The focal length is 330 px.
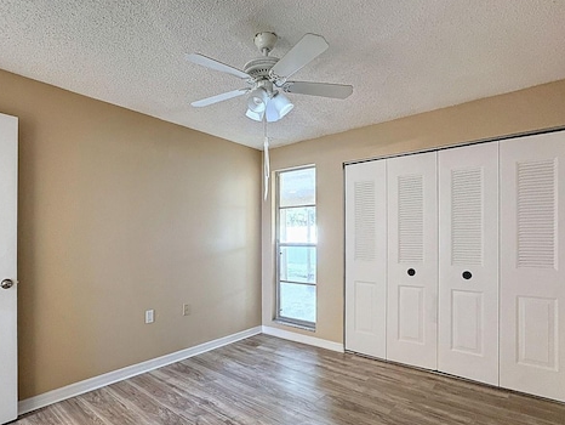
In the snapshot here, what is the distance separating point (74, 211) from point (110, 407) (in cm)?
158

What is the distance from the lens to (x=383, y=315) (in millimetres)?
3448

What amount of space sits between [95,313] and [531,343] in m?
3.64

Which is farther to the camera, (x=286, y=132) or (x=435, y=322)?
(x=286, y=132)

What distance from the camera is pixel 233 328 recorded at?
3.96 metres

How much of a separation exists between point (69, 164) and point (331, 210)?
2689 mm

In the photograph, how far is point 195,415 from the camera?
222 cm

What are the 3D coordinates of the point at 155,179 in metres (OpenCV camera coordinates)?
(-1.29, -0.33, 3.23)

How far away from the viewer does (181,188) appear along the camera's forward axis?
11.4ft

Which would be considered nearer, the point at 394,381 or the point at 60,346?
the point at 60,346

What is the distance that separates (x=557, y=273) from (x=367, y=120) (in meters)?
2.07

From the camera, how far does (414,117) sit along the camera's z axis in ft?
11.2

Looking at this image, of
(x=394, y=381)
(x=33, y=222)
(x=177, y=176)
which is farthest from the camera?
(x=177, y=176)

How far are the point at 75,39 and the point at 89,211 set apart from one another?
1326 millimetres

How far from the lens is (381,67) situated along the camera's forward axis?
95.8 inches

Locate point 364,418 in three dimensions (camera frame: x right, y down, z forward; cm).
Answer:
(57, 147, 227)

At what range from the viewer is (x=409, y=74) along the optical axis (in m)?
2.56

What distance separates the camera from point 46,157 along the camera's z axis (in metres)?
2.46

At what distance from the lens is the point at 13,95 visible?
2319mm

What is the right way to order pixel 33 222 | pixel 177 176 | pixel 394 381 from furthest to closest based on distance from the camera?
pixel 177 176 > pixel 394 381 > pixel 33 222

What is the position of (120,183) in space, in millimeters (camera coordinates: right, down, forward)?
(-1507, -255, 2933)

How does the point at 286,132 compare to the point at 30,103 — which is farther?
the point at 286,132

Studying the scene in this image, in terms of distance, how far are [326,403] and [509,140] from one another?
2.62 metres
